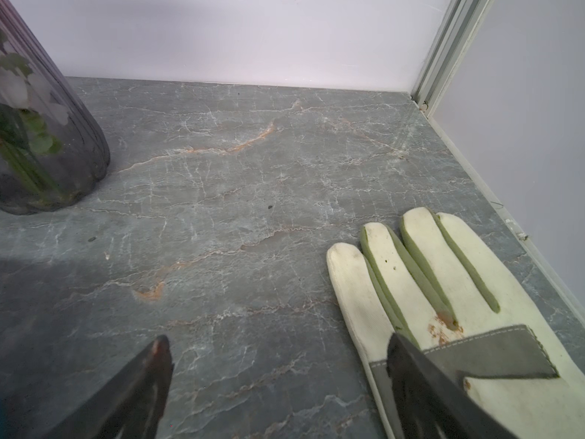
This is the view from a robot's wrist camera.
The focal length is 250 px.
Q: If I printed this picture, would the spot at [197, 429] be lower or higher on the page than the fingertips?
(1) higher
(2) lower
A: (2) lower
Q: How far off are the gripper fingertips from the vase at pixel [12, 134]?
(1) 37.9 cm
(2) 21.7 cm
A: (2) 21.7 cm
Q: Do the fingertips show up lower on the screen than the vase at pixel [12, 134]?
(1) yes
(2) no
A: (1) yes
